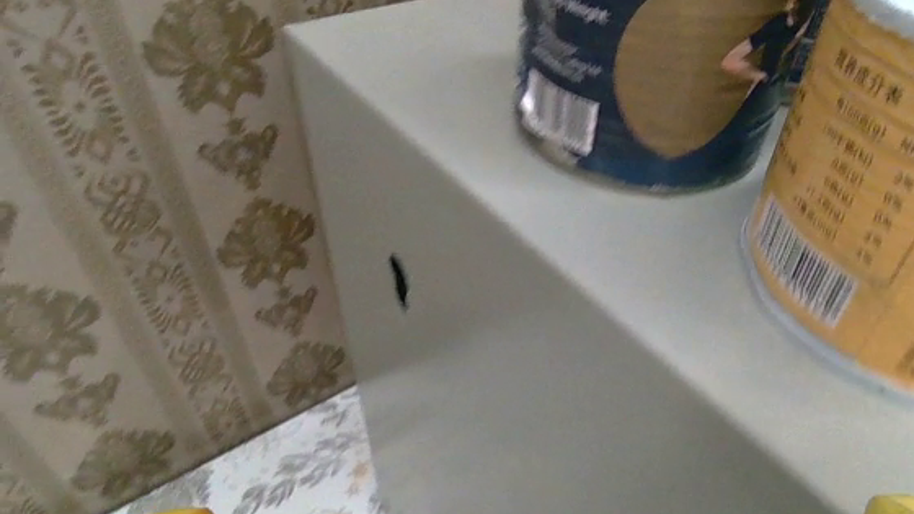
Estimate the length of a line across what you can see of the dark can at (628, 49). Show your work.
Real span ≈ 6.5 cm
Opposite edges: (521, 49), (795, 49)
Apparent span = 795 − 521 = 274 px
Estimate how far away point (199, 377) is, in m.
0.461
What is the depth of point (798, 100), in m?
0.118
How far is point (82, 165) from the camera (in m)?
0.334
